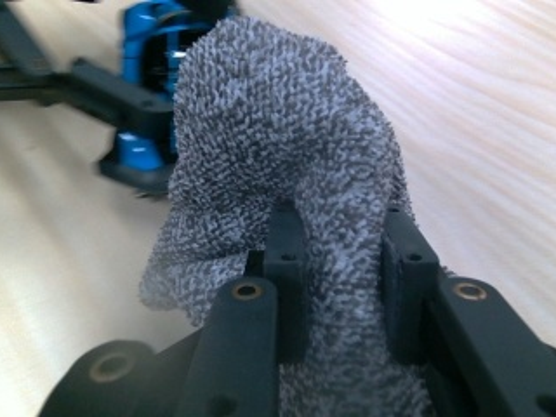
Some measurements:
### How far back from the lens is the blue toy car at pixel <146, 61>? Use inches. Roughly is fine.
About 7 inches.

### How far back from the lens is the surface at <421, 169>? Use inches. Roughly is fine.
About 7 inches.

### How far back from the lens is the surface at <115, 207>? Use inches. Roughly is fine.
About 7 inches.

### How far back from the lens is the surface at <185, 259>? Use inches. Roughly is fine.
About 4 inches.

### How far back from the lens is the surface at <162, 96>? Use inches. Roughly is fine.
About 7 inches.

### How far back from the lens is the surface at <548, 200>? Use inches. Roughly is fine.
About 6 inches.

